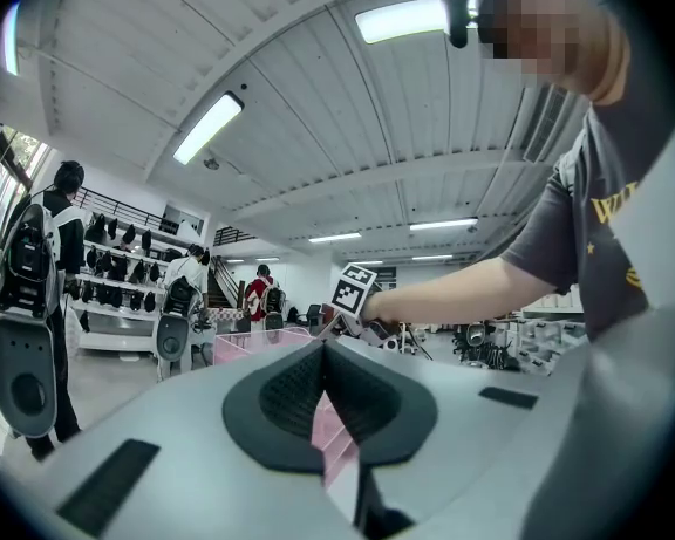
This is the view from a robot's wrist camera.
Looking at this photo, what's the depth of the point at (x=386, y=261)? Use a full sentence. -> From the lens, the point at (x=386, y=261) is about 5.4 m away.
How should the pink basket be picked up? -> grip it by its rim
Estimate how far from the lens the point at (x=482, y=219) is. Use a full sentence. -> The range from the camera to the point at (x=482, y=219) is 3.2 m.
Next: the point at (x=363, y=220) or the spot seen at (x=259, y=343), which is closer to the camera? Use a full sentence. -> Checking the point at (x=363, y=220) against the spot seen at (x=259, y=343), the one with less depth is the spot seen at (x=259, y=343).
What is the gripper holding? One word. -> nothing
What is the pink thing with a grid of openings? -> a plastic basket
